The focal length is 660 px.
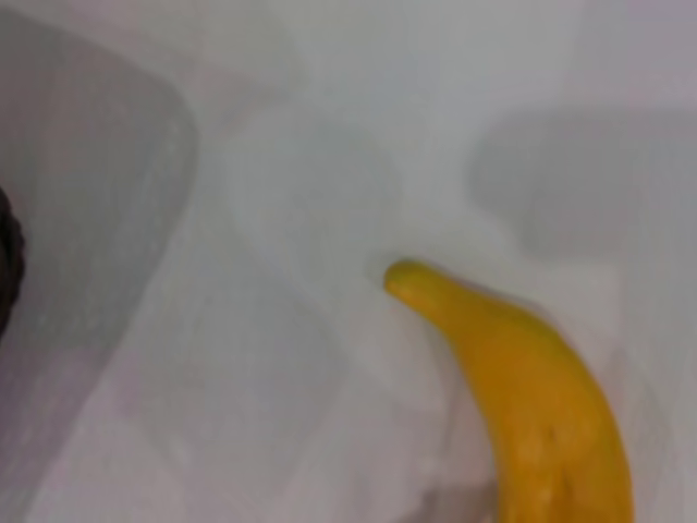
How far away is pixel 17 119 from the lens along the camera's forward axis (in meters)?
0.204

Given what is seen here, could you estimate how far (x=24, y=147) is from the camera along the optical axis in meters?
0.203

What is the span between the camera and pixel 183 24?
8.22 inches

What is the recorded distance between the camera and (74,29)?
0.209 metres

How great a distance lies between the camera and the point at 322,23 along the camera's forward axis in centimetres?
20.9

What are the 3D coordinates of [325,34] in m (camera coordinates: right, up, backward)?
(-0.010, 0.072, -0.209)

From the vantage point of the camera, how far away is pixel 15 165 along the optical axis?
20.2 centimetres

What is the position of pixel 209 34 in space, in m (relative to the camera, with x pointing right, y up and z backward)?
(-0.046, 0.072, -0.208)

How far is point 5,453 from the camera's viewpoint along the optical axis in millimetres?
191

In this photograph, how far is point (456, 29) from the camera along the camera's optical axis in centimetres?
21.0

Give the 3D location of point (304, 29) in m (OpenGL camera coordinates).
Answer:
(-0.016, 0.073, -0.209)

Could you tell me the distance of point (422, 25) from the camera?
0.210 metres
